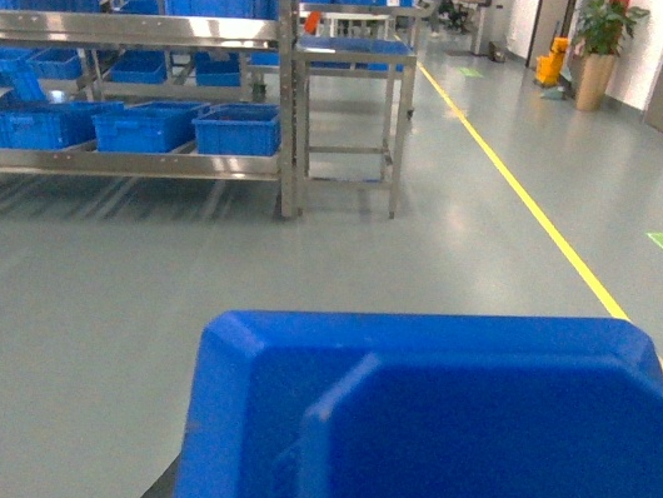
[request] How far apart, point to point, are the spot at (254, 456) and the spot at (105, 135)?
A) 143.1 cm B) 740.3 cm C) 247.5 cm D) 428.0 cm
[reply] C) 247.5 cm
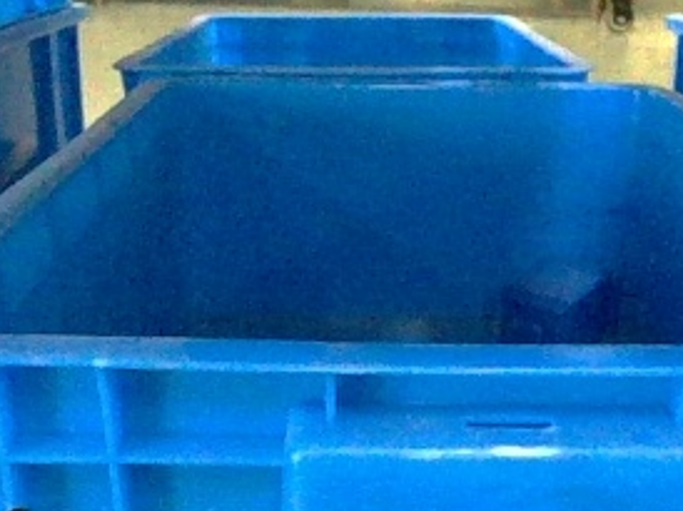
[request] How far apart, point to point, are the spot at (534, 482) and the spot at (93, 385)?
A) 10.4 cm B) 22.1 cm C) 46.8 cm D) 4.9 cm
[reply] A) 10.4 cm
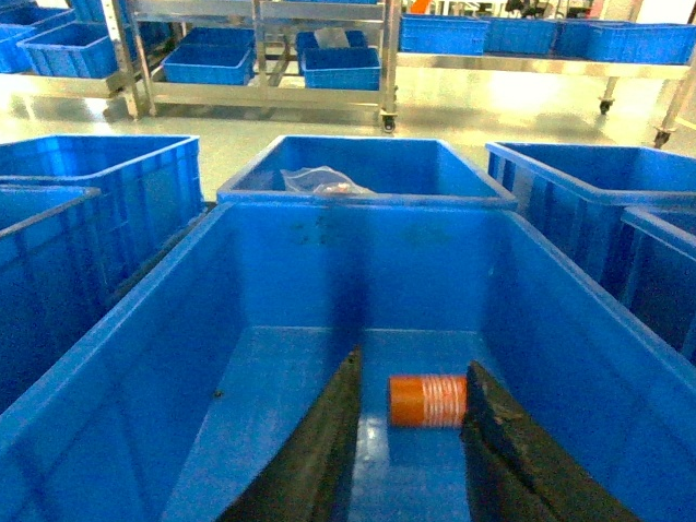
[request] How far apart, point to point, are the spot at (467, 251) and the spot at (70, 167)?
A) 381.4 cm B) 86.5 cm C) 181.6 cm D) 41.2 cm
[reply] B) 86.5 cm
